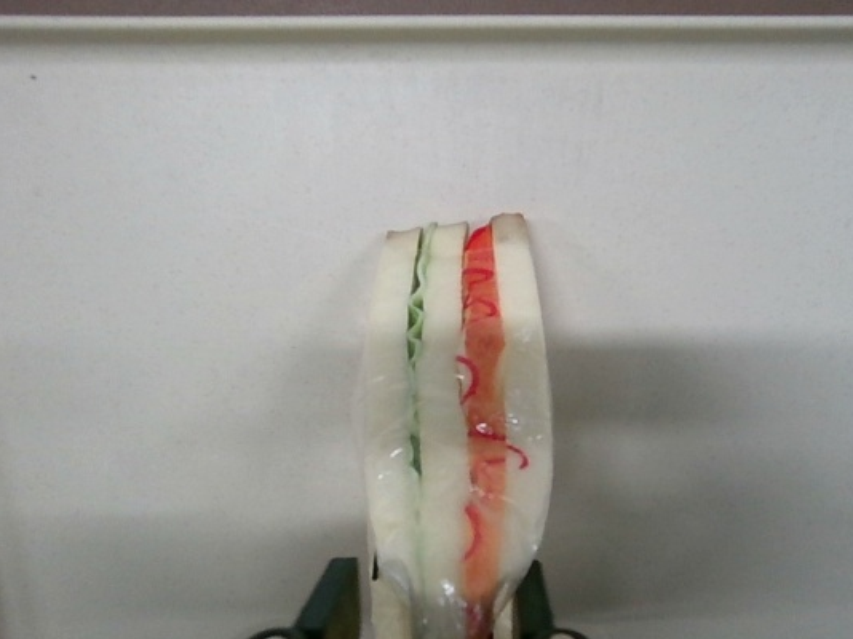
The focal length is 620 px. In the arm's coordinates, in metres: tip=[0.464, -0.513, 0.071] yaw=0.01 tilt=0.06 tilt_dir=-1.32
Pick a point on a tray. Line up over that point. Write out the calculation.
Tray: at (754, 195)
Where the gripper would land: (437, 590)
Offset right in the picture ≈ 0.104 m
Offset up in the picture ≈ 0.105 m
Picture right, in the arm's axes = (cos(yaw), sin(yaw)) = (cos(0.01), sin(0.01)) = (1.000, 0.010)
Picture up, in the arm's axes = (-sin(yaw), cos(yaw)) = (-0.010, 1.000)
Move = offset right * picture right + offset up * picture up = 0.104 * (1.000, 0.010) + 0.105 * (-0.010, 1.000) = (0.103, 0.106) m
New position = tip + move = (0.464, -0.513) + (0.103, 0.106) = (0.567, -0.407) m
Length of the move = sqrt(0.103^2 + 0.106^2) = 0.148 m
Already lined up (within 0.02 m)? 0.148 >= 0.02, so no
